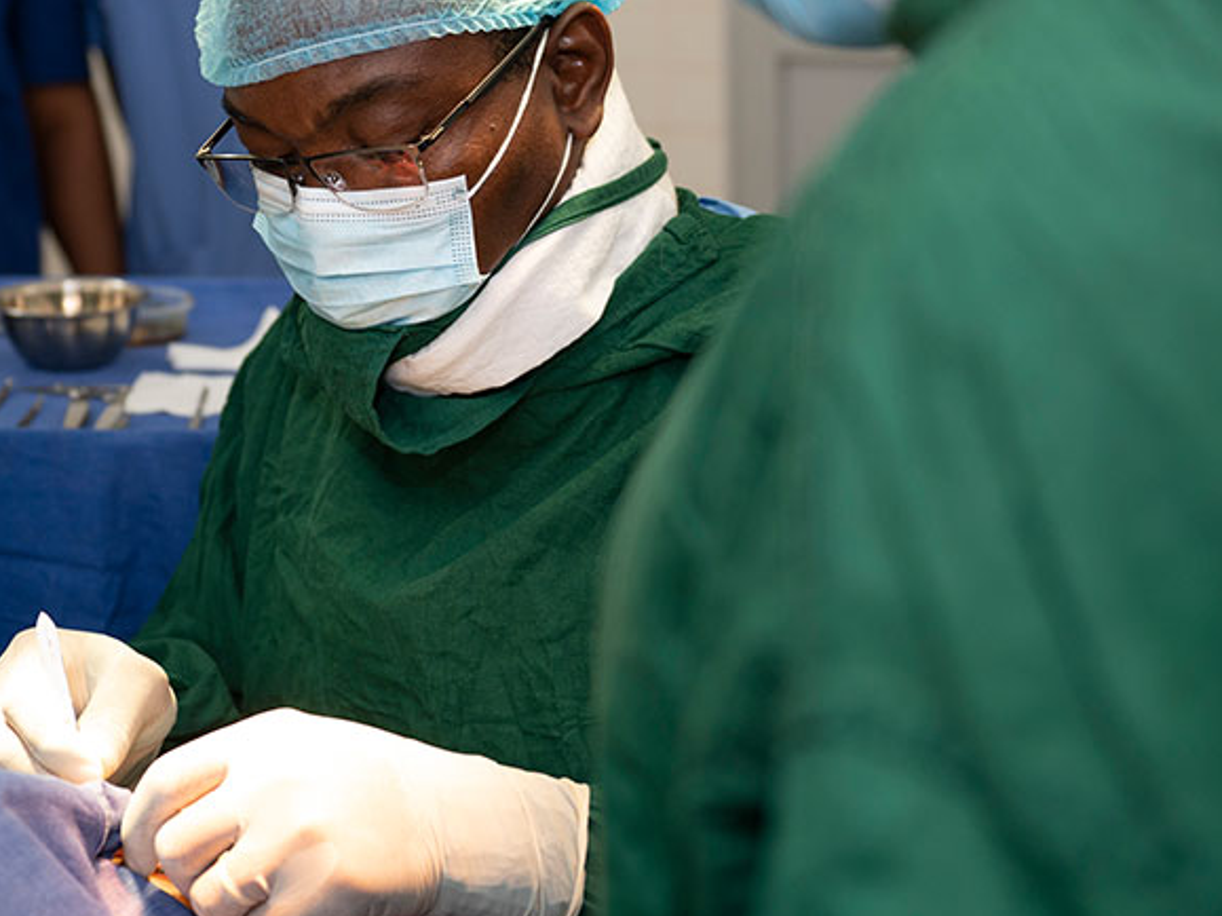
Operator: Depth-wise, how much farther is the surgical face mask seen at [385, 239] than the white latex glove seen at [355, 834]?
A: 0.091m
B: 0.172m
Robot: B
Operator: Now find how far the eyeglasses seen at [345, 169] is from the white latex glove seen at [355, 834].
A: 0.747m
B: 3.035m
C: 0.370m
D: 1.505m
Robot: C
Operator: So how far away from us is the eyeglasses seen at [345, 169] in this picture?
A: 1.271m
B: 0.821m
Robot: A
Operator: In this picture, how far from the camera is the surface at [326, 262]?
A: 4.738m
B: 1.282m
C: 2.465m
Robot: B
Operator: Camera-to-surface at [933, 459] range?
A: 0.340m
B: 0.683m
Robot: B
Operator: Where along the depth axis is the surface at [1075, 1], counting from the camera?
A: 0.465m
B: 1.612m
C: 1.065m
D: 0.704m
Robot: D
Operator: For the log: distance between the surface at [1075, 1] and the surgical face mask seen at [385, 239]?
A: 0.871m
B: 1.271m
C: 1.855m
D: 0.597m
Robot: D
